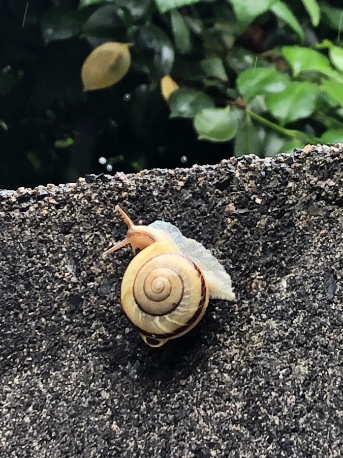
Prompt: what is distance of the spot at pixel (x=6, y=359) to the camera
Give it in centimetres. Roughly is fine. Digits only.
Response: 32

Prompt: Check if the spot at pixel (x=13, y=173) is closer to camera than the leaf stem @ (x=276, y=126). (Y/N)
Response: N

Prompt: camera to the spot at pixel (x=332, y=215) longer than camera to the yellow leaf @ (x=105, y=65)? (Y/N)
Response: N

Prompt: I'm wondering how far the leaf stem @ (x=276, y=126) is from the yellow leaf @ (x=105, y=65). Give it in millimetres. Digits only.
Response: 116

